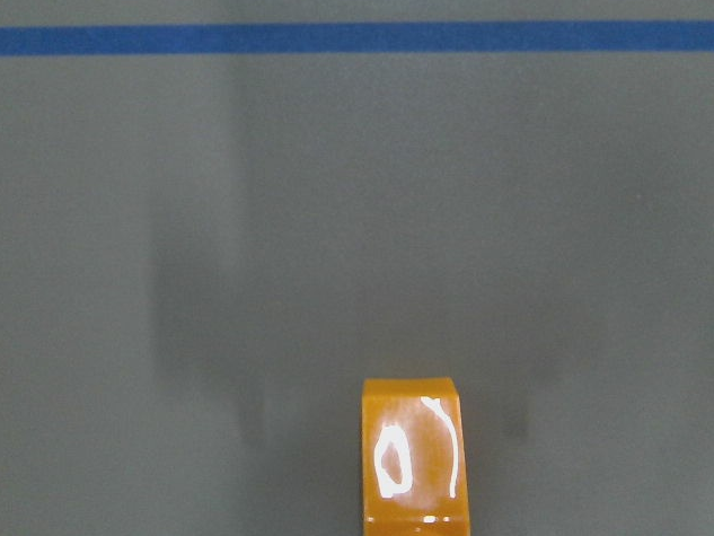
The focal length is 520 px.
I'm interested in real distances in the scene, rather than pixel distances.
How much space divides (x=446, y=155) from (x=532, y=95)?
3.3cm

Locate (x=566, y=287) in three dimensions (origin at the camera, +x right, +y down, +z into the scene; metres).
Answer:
(0.069, 0.006, 0.171)

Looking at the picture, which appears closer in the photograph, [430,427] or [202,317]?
[430,427]

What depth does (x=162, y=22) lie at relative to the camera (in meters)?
0.17

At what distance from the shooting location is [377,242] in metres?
0.17

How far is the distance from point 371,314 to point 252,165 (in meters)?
0.06

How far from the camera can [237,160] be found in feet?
0.56

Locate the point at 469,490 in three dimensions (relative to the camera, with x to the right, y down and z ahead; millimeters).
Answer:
(38, 76, 178)

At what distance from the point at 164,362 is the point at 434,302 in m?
0.09

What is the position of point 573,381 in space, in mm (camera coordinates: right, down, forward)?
(72, 38, 173)

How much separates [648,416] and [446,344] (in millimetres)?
71

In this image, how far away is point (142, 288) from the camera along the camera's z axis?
0.18 metres

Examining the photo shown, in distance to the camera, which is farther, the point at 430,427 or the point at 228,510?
the point at 228,510

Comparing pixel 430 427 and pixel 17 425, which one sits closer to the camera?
pixel 430 427

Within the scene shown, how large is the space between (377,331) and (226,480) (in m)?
0.07

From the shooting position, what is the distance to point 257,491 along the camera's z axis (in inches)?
7.08

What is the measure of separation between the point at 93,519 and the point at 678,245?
0.22 meters

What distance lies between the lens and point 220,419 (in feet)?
0.58

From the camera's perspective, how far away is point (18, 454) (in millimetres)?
182

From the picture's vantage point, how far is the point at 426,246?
0.562 ft

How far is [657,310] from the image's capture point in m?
0.17
